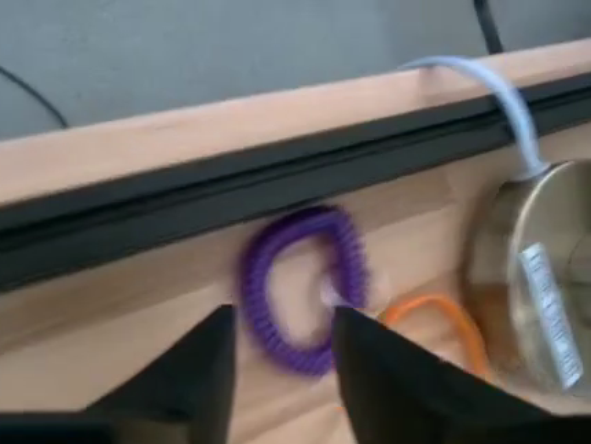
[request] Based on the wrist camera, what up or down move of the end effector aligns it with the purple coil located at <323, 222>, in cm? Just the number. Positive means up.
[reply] 1.3
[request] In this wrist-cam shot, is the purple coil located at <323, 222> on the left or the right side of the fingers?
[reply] right
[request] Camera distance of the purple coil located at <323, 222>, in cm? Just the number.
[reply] 15.1
